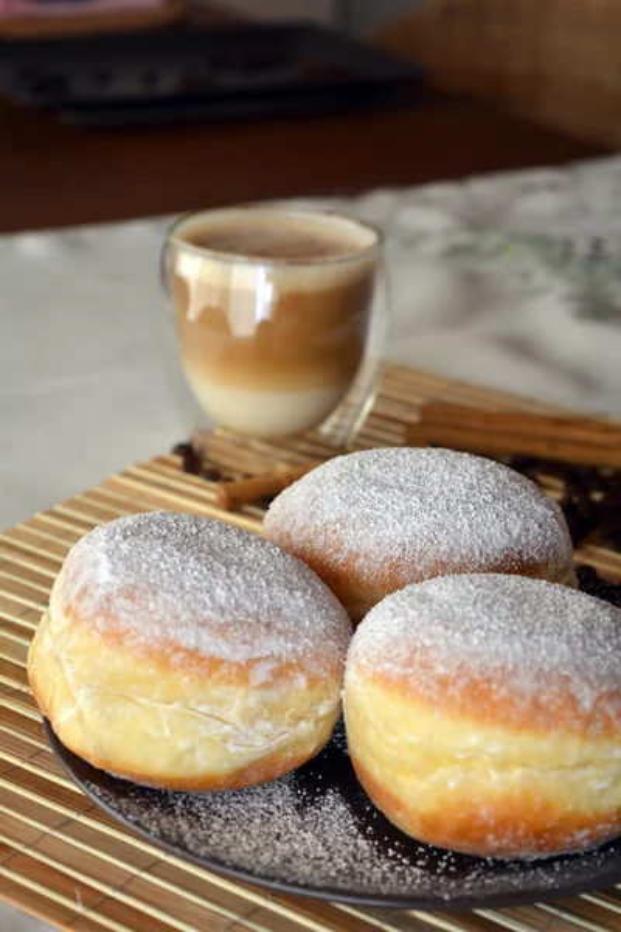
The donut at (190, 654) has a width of 3 in.
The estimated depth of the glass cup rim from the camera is 29 in.
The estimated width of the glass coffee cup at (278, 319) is 3 in.
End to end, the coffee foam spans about 3 in.
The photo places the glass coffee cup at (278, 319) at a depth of 29 in.
